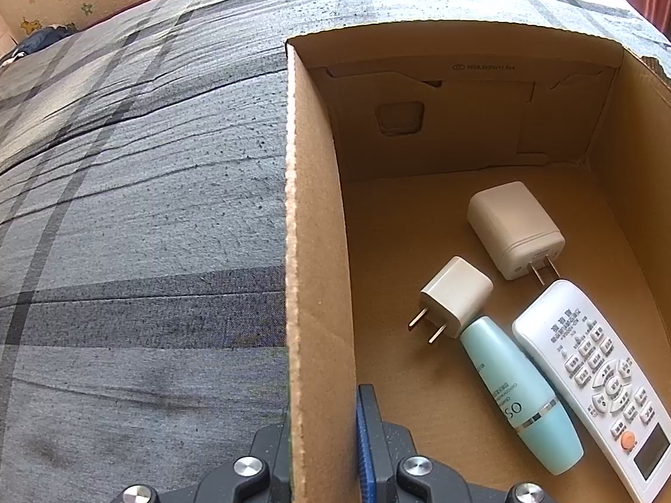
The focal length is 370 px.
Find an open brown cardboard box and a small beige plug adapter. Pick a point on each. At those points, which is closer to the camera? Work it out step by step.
Open brown cardboard box: pixel (317, 261), depth ≈ 10.7 cm
Small beige plug adapter: pixel (453, 299), depth ≈ 17.0 cm
Comparison: 10.7 < 17.0
Answer: open brown cardboard box
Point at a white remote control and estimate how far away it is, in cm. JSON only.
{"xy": [598, 391], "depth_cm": 14.0}
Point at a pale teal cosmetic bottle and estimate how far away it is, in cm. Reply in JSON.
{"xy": [518, 397], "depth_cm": 14.7}
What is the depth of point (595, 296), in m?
0.18
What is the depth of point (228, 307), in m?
0.22
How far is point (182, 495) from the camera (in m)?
0.07
